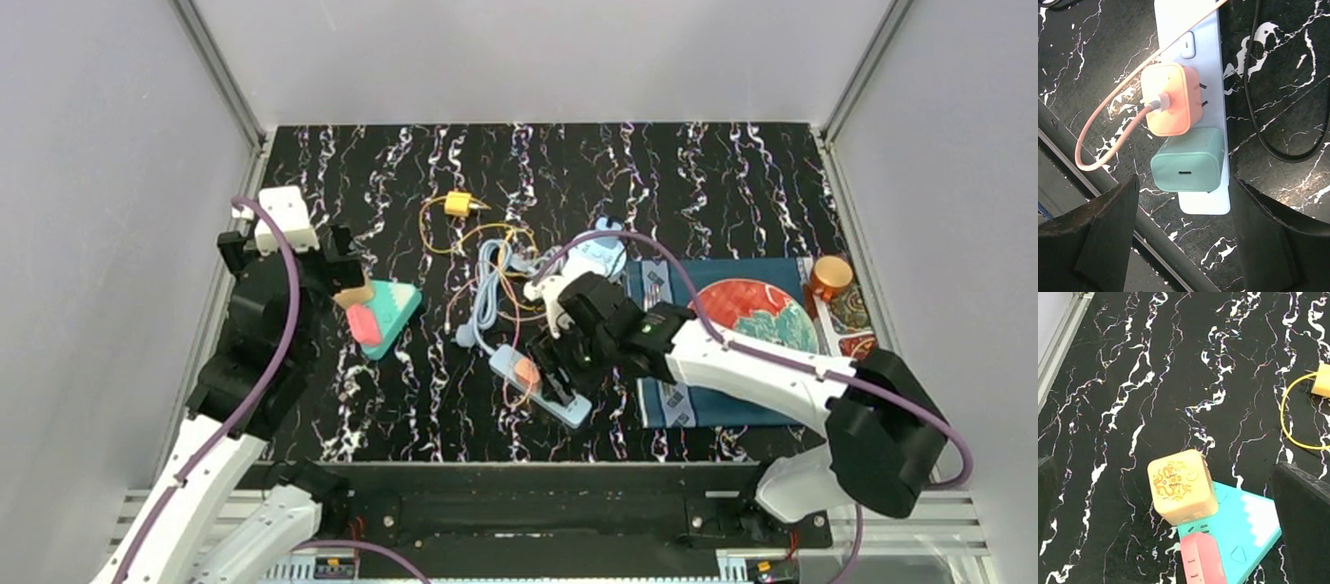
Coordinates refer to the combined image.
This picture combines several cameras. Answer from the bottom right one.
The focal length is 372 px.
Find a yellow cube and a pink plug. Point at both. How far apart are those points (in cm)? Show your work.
Yellow cube: at (1178, 486), depth ≈ 35.9 cm
Pink plug: at (1202, 570), depth ≈ 31.7 cm
Difference across the image ≈ 6.8 cm
Depth difference = 35.9 − 31.7 = 4.2 cm
Total distance = √(difference across the image² + depth difference²) = √(6.8² + 4.2²) = 8.0 cm
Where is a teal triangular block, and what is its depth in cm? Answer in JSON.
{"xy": [1244, 532], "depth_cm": 37.8}
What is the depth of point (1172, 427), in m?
0.499
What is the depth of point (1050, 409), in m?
0.528
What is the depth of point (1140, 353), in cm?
57.2
